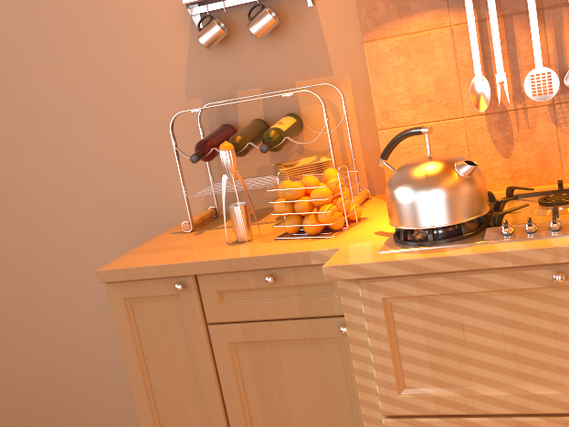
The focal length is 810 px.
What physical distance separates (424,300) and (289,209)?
521 mm

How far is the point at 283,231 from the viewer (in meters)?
2.32

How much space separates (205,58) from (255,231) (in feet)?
2.16

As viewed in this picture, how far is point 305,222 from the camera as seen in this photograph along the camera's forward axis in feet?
7.15

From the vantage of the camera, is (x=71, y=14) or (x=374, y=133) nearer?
(x=374, y=133)

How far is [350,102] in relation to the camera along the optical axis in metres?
2.55

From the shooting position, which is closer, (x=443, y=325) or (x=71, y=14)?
(x=443, y=325)

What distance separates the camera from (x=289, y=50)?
2582mm

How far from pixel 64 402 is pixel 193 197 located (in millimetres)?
1091

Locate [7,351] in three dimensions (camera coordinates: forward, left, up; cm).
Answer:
(331, 113, -56)

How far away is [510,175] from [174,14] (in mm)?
1205

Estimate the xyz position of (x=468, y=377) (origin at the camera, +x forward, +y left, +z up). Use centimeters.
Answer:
(185, -42, -38)

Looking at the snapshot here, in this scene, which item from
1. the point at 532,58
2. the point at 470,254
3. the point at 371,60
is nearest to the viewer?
the point at 470,254

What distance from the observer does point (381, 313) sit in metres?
1.88

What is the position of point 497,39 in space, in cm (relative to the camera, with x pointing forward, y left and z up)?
(217, -57, 46)

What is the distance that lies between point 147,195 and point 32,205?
50 cm

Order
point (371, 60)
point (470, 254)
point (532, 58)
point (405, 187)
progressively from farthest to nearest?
point (371, 60) → point (532, 58) → point (405, 187) → point (470, 254)

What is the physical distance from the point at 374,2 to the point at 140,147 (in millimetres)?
1011

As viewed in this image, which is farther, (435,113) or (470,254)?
(435,113)

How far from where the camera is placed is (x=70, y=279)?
10.2 ft

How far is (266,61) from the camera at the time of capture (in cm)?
262

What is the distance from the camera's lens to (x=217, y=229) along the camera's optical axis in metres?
2.54

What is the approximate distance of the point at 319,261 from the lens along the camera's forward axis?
2.04 m
